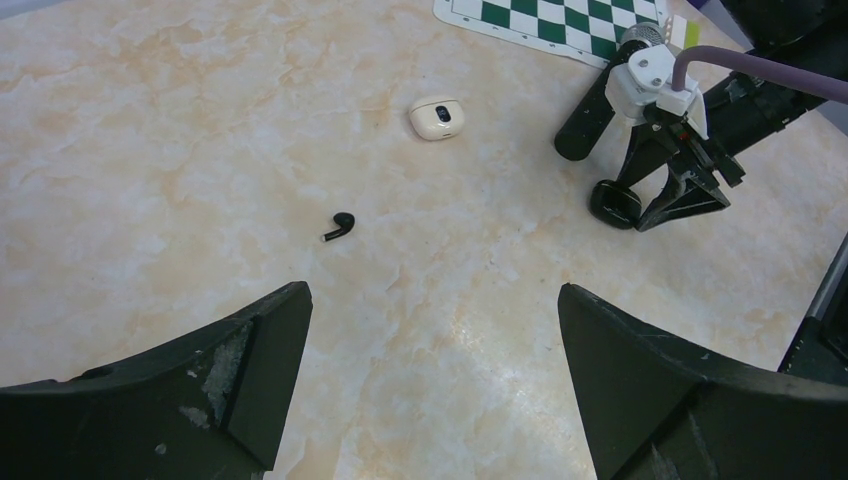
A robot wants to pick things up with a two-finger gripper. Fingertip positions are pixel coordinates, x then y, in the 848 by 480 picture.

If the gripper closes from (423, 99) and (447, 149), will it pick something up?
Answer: Yes

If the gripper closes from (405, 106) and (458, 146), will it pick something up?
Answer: Yes

